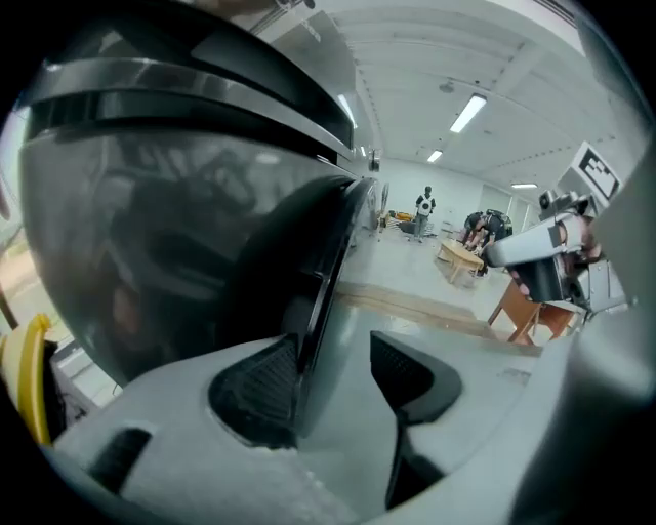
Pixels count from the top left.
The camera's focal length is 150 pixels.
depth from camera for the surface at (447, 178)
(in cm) Approx. 410.4 cm
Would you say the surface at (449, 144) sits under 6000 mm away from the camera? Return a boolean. True
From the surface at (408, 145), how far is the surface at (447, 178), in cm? Approx. 180.0 cm
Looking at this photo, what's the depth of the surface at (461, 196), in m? Approx. 4.055 m
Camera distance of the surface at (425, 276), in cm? Approx. 213.3 cm
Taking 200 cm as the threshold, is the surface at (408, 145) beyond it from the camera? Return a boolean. True
